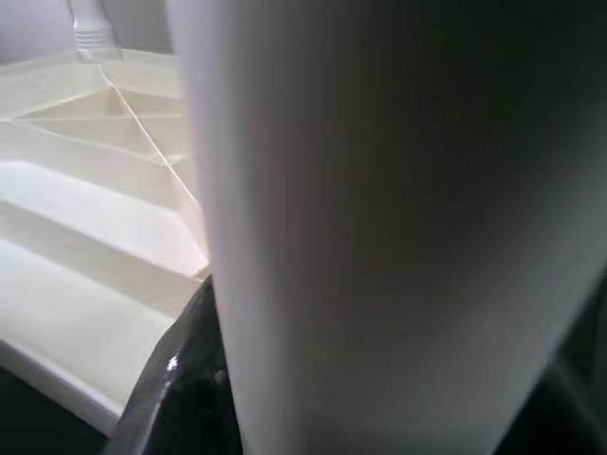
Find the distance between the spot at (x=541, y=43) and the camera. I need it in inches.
It's 1.6 in away.
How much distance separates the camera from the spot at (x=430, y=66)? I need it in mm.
Roughly 42 mm from the viewpoint.
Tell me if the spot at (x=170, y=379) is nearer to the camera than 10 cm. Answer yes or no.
yes
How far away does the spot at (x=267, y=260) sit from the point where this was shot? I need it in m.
Roughly 0.058 m from the viewpoint.
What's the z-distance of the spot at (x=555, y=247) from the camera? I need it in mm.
55 mm from the camera.
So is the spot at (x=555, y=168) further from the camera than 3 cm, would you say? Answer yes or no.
yes
